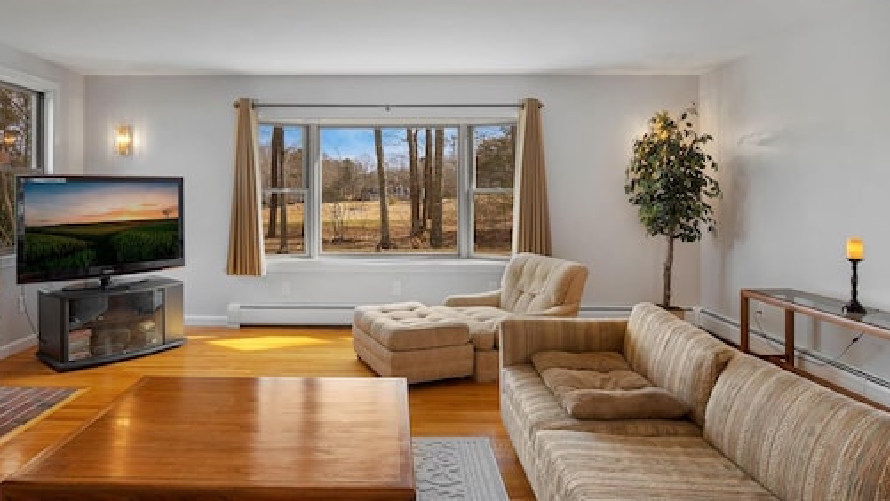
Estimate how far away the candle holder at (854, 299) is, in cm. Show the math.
Endpoints: (850, 258), (855, 318)
Real size ≈ 33.2 cm
Size in pixels = √((855 − 850)² + (318 − 258)²) = 60 px
Focal length ≈ 670 px
Distance = focal length × real size ÷ size in pixels = 670 × 33.2 ÷ 60 = 370.7 cm
